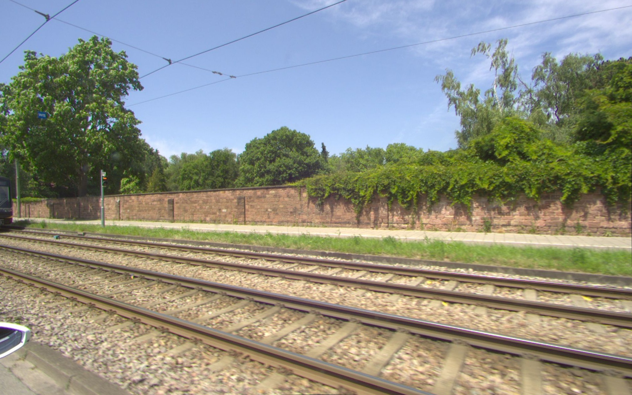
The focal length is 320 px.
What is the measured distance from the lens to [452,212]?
1299 cm

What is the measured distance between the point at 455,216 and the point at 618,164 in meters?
5.13

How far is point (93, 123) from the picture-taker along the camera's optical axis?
97.5ft

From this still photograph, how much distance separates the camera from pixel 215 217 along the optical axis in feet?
66.9

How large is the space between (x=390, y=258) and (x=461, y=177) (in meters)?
6.31

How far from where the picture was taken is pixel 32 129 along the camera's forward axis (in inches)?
1008

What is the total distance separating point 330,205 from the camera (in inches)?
623

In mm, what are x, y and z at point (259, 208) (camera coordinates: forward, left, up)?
(18394, 3255, -271)

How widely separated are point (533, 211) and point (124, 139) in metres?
36.6

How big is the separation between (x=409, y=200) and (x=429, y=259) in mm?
6409

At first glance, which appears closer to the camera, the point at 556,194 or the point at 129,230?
the point at 556,194

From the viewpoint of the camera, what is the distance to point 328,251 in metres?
9.07

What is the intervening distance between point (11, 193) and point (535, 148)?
30898 millimetres

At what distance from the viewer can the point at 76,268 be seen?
819cm

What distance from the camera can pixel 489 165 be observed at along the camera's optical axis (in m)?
12.6

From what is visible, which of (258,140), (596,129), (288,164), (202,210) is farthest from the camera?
(258,140)

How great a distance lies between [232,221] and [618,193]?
17.5m

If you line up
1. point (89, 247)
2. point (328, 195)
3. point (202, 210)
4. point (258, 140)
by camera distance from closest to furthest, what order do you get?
point (89, 247) → point (328, 195) → point (202, 210) → point (258, 140)

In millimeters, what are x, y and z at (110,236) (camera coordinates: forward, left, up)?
(15698, 9995, -1517)

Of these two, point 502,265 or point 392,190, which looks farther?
point 392,190

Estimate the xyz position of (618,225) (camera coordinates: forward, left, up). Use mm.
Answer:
(10521, -9850, -700)

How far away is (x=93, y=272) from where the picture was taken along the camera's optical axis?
783 centimetres

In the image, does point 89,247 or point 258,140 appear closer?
point 89,247
